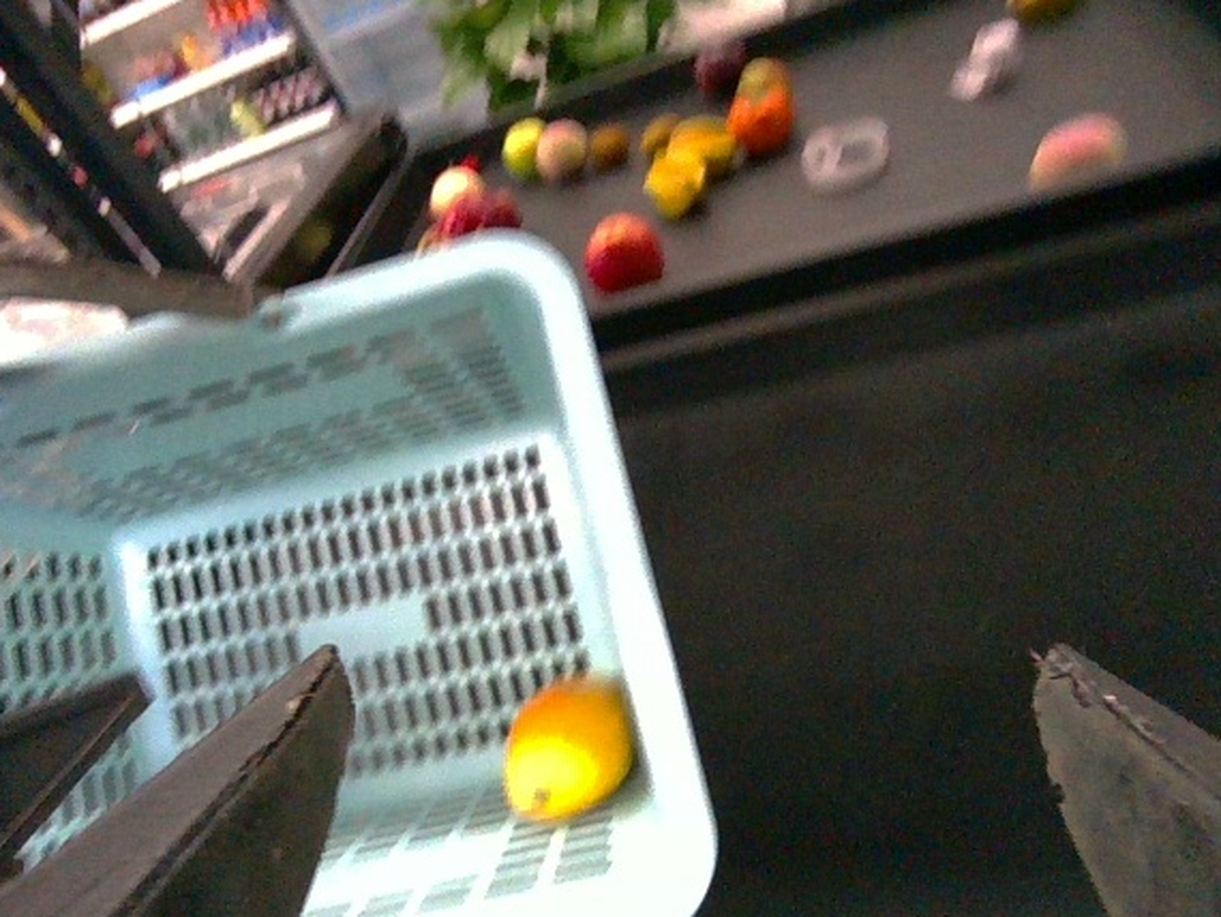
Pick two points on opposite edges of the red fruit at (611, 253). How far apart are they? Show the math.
Real size ≈ 8.7 cm
Edge pixels: (586, 261), (658, 241)
Size in pixels = √((658 - 586)² + (261 - 241)²) = 75 px
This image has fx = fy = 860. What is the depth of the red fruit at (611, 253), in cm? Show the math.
Depth = focal length × real size / size in pixels = 860 × 8.7 / 75 = 99.8 cm
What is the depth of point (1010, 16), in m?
1.16
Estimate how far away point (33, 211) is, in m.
0.80
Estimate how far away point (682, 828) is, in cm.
31.8
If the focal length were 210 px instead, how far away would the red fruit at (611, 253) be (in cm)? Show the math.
Depth = focal length × real size / size in pixels = 210 × 8.7 / 75 = 24.4 cm
